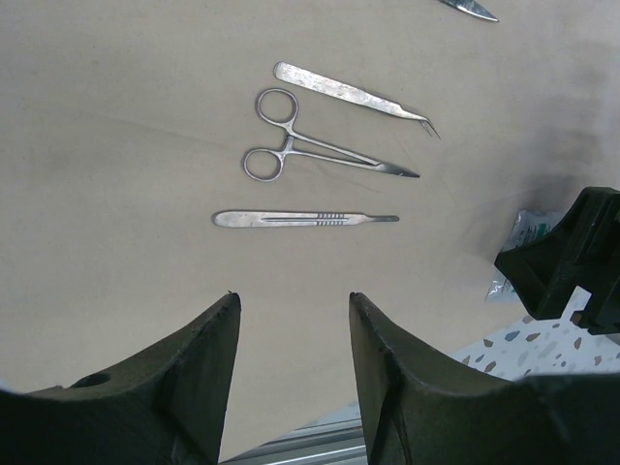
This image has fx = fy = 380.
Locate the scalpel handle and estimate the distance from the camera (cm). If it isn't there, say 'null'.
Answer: [305, 219], 26.3 centimetres
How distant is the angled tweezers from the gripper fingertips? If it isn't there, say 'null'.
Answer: 14.6 centimetres
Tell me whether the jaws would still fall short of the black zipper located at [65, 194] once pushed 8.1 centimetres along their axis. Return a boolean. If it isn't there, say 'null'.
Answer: null
